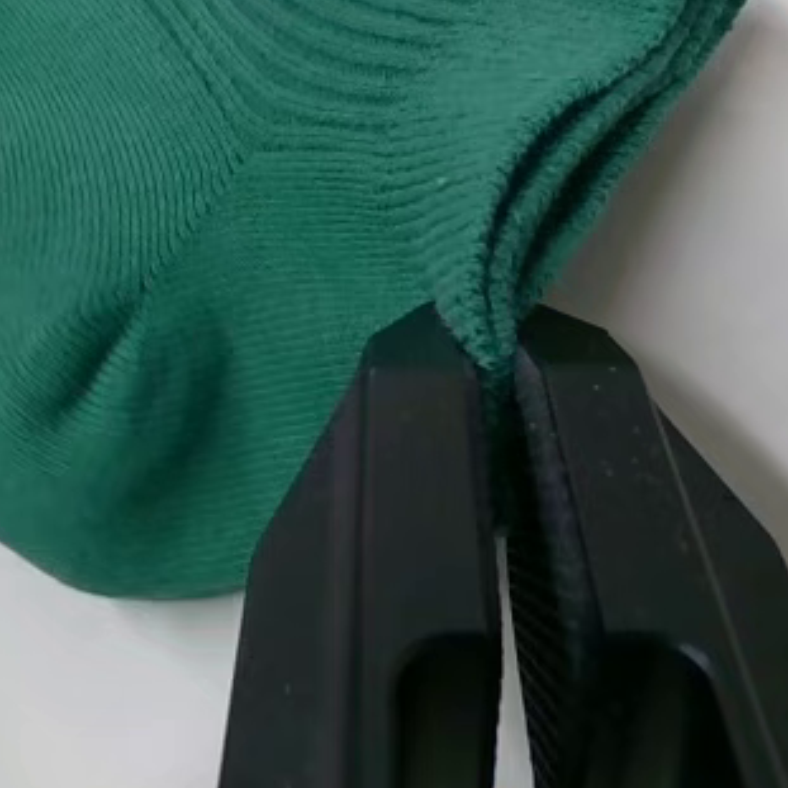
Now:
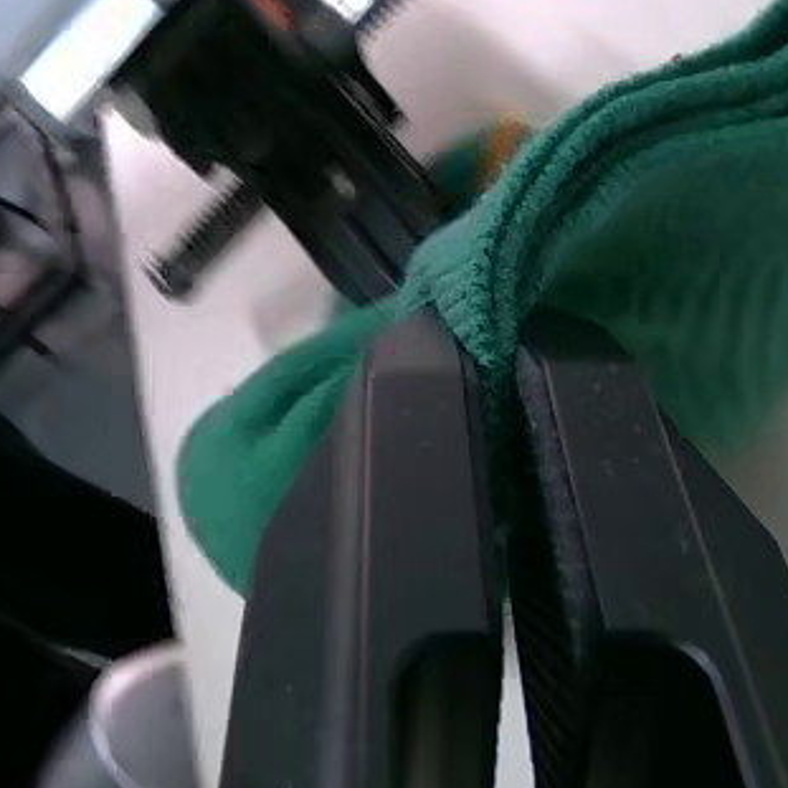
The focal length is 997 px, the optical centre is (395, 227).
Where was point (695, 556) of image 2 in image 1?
on the gripper
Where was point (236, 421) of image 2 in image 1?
moved
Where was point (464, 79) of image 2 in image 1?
out of view
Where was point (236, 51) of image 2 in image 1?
out of view
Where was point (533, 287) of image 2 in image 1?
on the gripper
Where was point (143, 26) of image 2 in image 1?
out of view
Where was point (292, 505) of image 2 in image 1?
on the gripper
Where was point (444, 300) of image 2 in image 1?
on the gripper
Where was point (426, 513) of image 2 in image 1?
on the gripper
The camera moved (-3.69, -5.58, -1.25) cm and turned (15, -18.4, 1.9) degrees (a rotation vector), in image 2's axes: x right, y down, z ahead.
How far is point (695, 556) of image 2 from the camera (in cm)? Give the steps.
Match in image 1: it moves with the camera, so can't triangulate
Depth ≈ 6.2 cm
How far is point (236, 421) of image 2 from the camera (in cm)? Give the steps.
Match in image 1: it moved, so can't triangulate
Depth ≈ 12.8 cm
